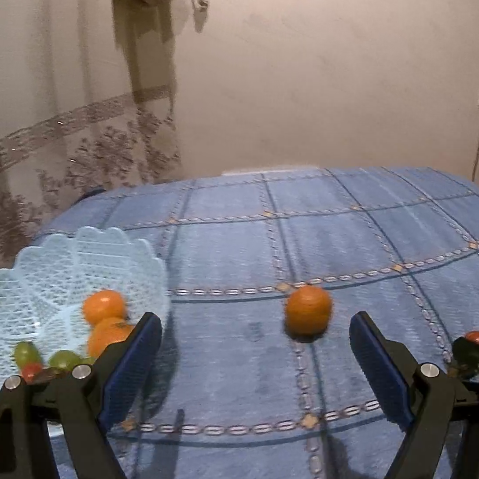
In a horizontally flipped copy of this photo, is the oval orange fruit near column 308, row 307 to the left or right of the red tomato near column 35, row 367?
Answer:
Left
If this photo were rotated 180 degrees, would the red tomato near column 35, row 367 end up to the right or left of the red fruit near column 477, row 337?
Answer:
Right
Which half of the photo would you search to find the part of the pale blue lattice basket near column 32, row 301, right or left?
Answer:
Left
